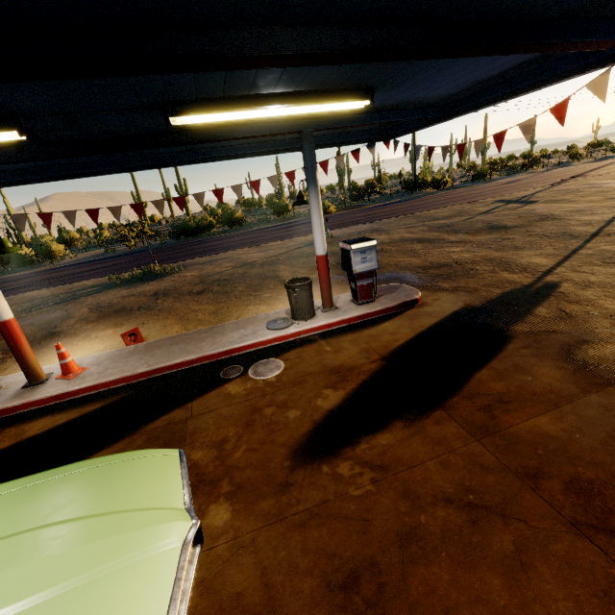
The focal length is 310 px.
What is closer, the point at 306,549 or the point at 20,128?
the point at 306,549

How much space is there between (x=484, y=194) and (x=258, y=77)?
2374cm

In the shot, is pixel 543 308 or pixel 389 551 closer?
pixel 389 551

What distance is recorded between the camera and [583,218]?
40.4 ft

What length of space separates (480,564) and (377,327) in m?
4.54

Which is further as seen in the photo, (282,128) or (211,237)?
(211,237)

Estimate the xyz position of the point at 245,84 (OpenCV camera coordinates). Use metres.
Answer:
(-0.75, -2.69, 3.70)

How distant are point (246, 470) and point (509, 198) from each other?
74.4 feet

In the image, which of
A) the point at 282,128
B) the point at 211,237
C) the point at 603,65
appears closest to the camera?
the point at 603,65

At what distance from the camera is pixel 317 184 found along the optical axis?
21.4 ft

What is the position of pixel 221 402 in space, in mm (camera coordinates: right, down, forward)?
(-1412, 1553, 5047)

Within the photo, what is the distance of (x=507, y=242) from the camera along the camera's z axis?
11.2m

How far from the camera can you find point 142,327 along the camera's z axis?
8.63 meters

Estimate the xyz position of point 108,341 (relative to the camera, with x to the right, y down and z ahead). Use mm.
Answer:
(-5238, 896, 8078)

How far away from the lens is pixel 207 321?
8.44 metres

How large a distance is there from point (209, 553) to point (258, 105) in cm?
526

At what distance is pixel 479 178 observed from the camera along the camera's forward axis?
3500cm

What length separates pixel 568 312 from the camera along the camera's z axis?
6.20 meters

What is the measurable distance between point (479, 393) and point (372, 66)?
455 cm

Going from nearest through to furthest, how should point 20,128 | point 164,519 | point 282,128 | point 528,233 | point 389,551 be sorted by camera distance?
point 164,519 < point 389,551 < point 20,128 < point 282,128 < point 528,233

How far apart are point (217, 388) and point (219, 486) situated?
205 cm

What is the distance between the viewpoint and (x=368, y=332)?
6617mm

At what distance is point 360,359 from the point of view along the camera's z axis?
18.5ft
